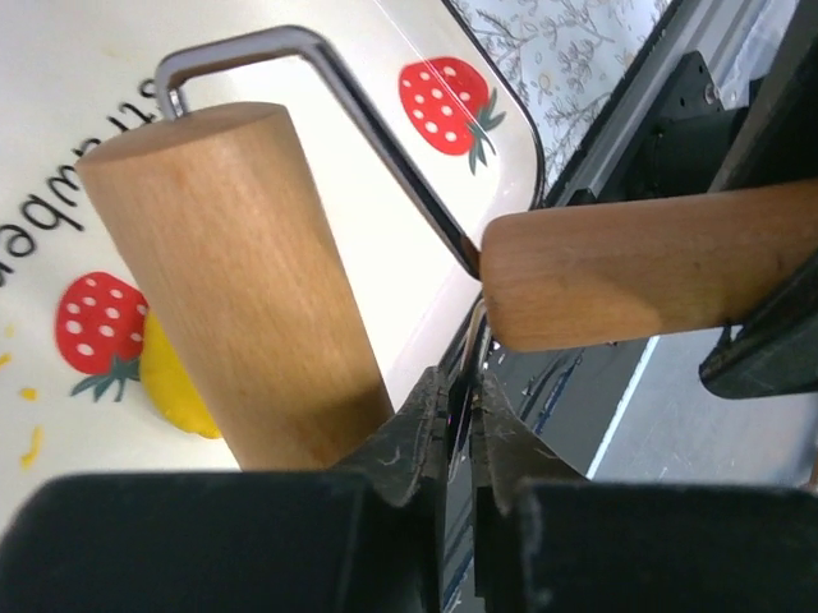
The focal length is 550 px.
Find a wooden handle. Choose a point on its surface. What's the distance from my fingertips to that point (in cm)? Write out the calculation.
Where the fingertips would meet: at (458, 381), depth ≈ 14.9 cm
Wooden handle: at (198, 181), depth ≈ 9.2 cm
Forward = object depth − fingertip depth = 9.2 − 14.9 = -5.7 cm
Right of the fingertips ≈ -4.3 cm
Down from the fingertips ≈ -4.1 cm
Straight-line distance = √(forward² + right² + down²) = √((-5.7)² + (-4.3)² + (-4.1)²) = 8.2 cm
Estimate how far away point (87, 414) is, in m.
0.185
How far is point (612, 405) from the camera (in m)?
0.374
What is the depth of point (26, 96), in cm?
17.1
